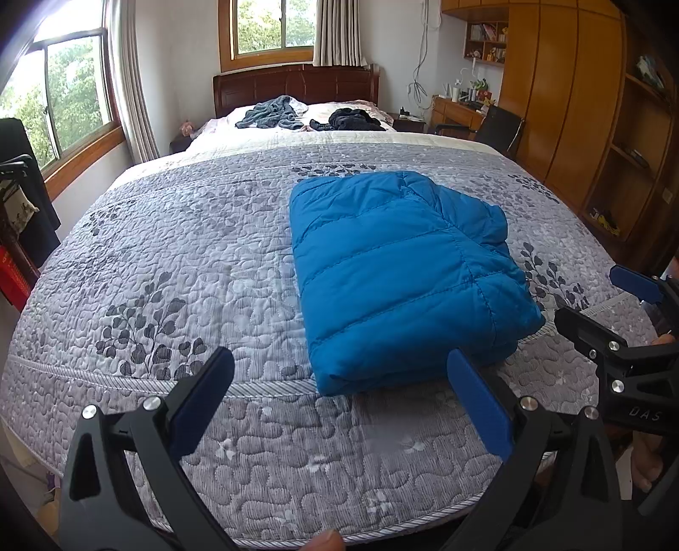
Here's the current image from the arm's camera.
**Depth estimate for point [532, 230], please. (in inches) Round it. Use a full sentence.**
The range from the camera to point [532, 230] is 17 in.

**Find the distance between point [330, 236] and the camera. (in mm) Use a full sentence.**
Point [330, 236] has a depth from the camera of 269 mm.

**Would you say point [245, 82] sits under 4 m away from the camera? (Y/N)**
Y

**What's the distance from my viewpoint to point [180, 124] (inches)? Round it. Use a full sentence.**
Point [180, 124] lies at roughly 88 in from the camera.

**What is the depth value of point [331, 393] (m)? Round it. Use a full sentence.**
The distance from the camera to point [331, 393] is 0.20 m.

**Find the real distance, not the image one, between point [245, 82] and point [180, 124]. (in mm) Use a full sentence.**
Between point [245, 82] and point [180, 124], the distance is 917 mm.

